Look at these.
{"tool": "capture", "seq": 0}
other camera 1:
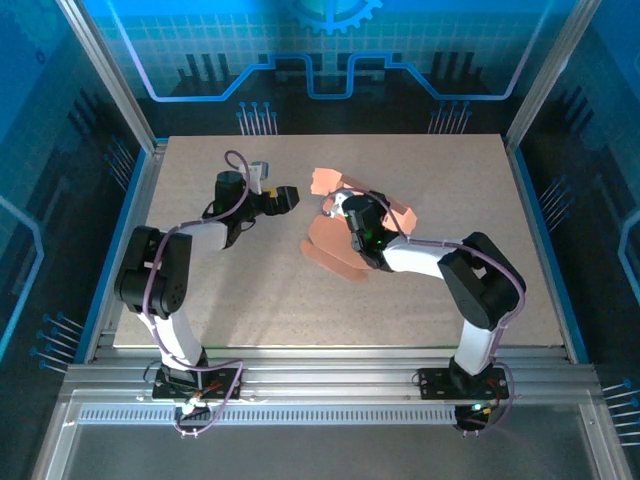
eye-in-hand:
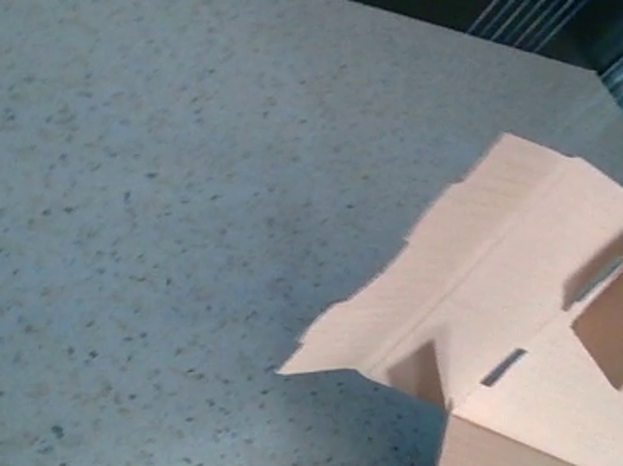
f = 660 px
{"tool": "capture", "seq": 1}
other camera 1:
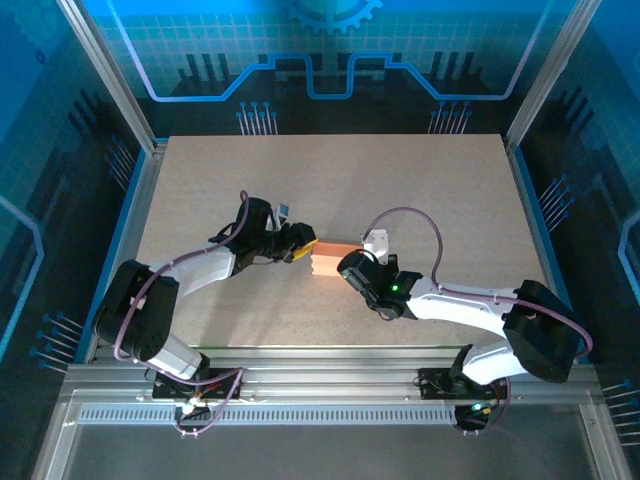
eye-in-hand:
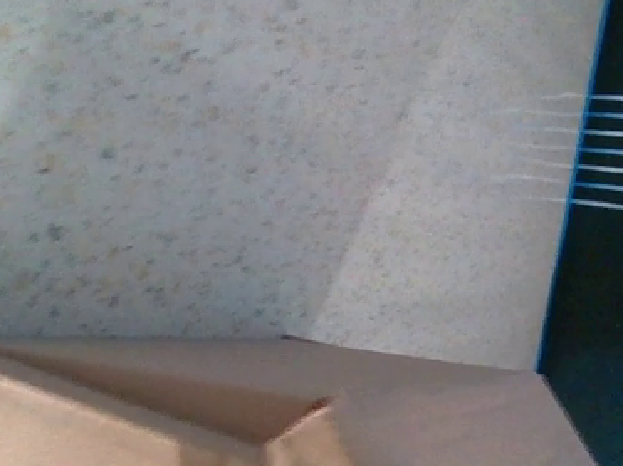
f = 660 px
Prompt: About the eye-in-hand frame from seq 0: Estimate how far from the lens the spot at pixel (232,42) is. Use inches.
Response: about 14.8 in

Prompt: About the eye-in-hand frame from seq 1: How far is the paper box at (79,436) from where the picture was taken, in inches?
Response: about 4.3 in

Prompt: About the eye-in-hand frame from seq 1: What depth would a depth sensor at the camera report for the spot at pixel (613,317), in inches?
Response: about 26.5 in

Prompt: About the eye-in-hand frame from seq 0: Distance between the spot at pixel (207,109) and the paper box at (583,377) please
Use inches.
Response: about 8.3 in

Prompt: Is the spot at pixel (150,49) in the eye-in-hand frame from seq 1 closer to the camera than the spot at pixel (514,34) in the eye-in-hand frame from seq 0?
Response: yes

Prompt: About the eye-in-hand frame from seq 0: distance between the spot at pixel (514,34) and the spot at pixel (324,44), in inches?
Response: about 10.7 in

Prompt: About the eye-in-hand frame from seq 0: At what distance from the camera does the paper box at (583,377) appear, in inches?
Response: about 9.1 in

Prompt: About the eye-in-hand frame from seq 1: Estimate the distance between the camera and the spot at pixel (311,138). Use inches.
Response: about 10.4 in

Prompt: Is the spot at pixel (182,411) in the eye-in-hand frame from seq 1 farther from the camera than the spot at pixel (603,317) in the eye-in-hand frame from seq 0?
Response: no

